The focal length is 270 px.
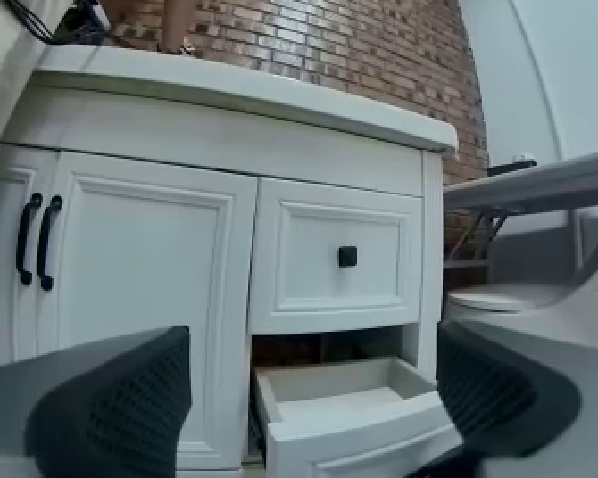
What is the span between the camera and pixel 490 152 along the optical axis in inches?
42.36

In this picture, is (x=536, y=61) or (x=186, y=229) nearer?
(x=186, y=229)

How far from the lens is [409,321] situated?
0.44 m

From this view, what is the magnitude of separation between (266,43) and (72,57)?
29.77 inches

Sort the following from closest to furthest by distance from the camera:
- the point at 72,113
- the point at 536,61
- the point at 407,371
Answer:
the point at 72,113
the point at 407,371
the point at 536,61

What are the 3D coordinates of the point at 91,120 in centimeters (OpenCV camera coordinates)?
(-30.2, -15.7, 30.8)

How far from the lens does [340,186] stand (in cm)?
40.9

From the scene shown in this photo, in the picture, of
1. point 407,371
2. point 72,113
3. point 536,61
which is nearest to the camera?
point 72,113

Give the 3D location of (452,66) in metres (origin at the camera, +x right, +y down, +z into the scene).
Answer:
(0.763, -0.818, 1.031)

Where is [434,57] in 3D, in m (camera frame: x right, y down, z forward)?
(0.653, -0.838, 1.004)

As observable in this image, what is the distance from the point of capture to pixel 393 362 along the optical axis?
446 millimetres

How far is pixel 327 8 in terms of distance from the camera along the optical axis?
86.9cm

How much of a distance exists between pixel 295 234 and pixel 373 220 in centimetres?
13.1

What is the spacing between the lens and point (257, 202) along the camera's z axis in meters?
0.38

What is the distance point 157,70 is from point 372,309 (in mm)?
472

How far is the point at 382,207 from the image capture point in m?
0.43

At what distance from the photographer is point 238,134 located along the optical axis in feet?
1.20

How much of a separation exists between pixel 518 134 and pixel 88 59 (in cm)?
145.7

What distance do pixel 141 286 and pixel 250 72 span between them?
13.11 inches

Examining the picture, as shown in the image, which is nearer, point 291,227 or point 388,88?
point 291,227

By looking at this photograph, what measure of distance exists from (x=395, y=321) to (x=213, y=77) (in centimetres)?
46.5

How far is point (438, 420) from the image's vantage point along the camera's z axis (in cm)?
29.0

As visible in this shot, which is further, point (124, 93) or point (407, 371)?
point (407, 371)
